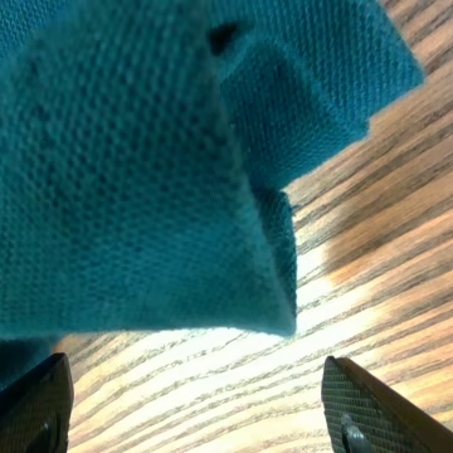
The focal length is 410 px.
Q: In its own camera frame, must the tool tip rise or drop to point straight at the blue cloth located at (61, 144)? Answer in a sentence.
A: Going by the hand-eye camera, the hand must shift toward the blue cloth located at (61, 144) up.
Q: The gripper needs to line up with the blue cloth located at (61, 144); what side-to-side move does that take, in m? Answer in a sentence.
A: Lining my fingers up with the blue cloth located at (61, 144) takes a sideways move of 0.020 meters left.
Q: Report the depth value at the blue cloth located at (61, 144). Answer in m. Answer in a sentence.
A: The blue cloth located at (61, 144) has a depth from the camera of 0.057 meters.
